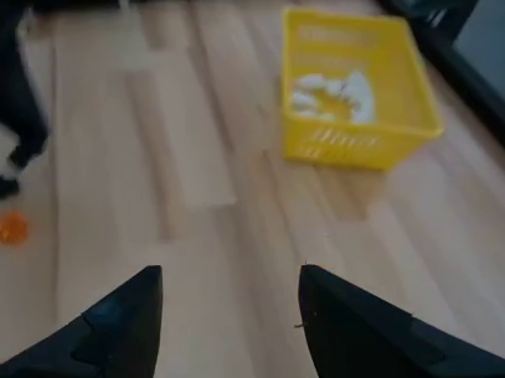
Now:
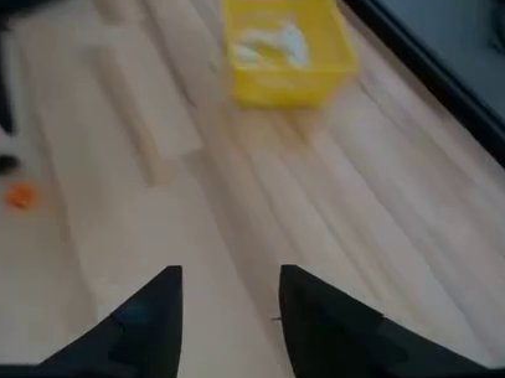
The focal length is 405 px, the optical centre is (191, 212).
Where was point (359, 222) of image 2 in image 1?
hidden
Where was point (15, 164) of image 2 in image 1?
[14, 190]
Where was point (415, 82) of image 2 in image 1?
[503, 157]
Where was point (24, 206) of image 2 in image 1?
[14, 240]
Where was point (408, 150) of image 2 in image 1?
[491, 241]
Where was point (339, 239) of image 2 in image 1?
hidden
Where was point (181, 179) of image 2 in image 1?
[203, 235]
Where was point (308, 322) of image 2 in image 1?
on the gripper
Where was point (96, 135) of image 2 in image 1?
[113, 168]
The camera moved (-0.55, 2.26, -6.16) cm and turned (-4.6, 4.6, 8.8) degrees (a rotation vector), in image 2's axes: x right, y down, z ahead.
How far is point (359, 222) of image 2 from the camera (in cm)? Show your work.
In image 1: hidden, so can't triangulate
Depth ~ 33.4 cm
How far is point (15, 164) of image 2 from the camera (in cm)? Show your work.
In image 1: (14, 190)
Lens distortion: small
With the camera's turn undone = (14, 190) rotated by (4.6, -4.6, -8.8) degrees = (-31, 187)
Disparity in x = -31 - 15 = -46 px
Pixels from centre = -31 - 191 = -222 px
Depth = (focal length * move right - pixels from centre * move ahead) / disparity = (405 * (-0.55) - (-222) * (-6.16)) / (-46) = (-222.75 - 1367.52) / (-46) = -1590.27 / (-46) = 34.6 cm
